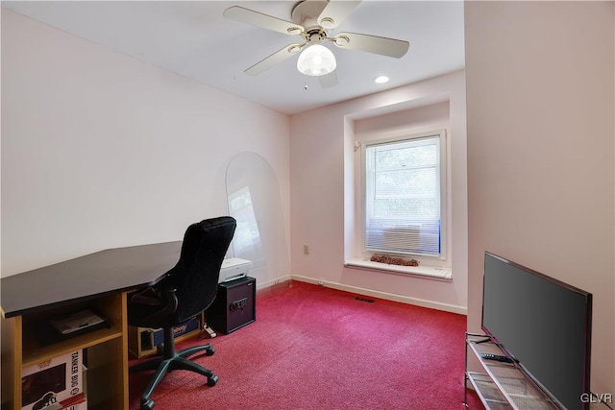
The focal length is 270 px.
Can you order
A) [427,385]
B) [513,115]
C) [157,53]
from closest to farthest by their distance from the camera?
[513,115], [427,385], [157,53]

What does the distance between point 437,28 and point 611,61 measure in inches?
48.8

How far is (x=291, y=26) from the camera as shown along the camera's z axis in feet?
5.46

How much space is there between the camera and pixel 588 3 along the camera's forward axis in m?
1.17

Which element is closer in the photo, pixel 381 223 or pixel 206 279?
pixel 206 279

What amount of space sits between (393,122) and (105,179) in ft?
10.3

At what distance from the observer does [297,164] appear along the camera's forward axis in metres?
4.05

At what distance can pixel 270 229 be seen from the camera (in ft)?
12.3

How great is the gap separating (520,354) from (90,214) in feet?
9.47

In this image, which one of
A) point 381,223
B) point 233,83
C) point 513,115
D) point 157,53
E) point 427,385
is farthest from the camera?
point 381,223

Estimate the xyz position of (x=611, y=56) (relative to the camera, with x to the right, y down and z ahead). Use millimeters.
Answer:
(1234, -605, 1115)

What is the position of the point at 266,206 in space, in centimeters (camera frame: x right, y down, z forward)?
(-55, 3, 369)

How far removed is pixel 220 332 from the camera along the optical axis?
2.43m

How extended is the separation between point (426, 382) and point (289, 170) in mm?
3069

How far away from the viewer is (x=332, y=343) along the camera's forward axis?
7.41 feet

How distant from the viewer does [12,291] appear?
130cm

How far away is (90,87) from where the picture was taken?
7.22 feet

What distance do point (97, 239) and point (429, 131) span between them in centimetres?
348

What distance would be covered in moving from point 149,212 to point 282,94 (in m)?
1.99

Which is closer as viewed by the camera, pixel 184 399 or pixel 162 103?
pixel 184 399

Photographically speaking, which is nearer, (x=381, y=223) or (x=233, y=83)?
(x=233, y=83)

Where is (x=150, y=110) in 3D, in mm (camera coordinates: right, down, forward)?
(-1470, -881, 2570)

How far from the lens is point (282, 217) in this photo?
13.1 feet
